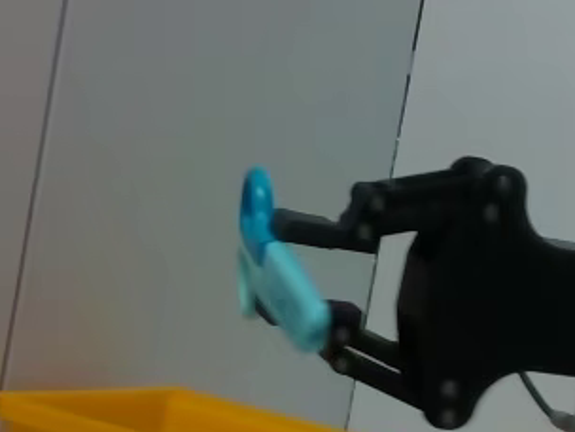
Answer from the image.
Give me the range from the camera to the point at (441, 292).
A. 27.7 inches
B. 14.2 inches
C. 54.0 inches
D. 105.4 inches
B.
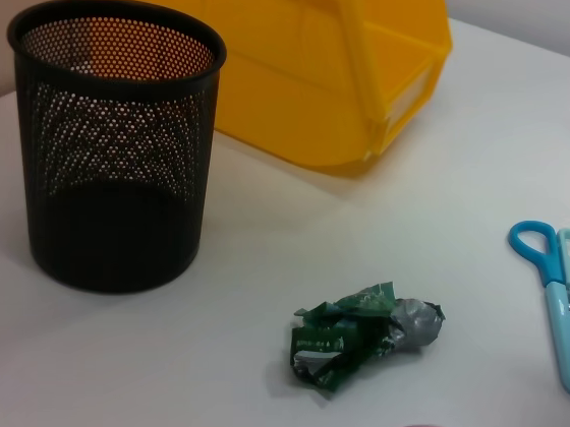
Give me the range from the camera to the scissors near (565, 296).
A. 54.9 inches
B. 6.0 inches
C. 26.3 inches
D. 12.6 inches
D.
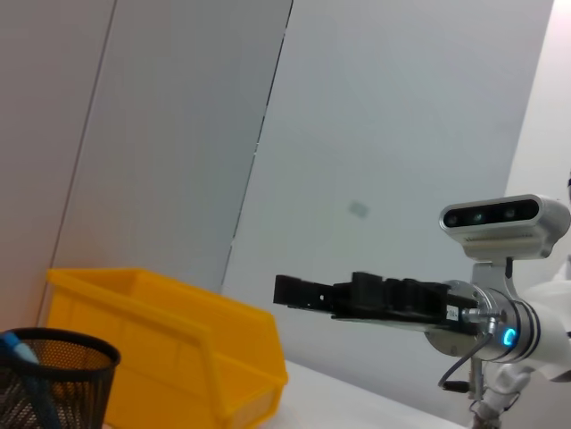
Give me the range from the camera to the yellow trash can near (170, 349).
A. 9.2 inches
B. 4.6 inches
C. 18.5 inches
C.
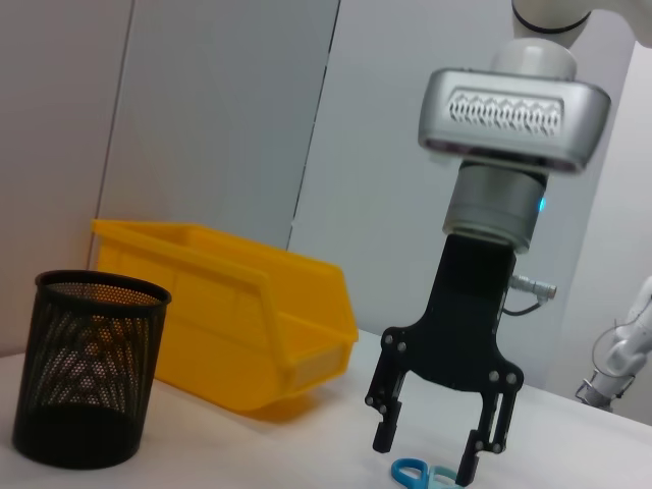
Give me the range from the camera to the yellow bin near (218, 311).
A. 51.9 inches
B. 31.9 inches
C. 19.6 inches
C.
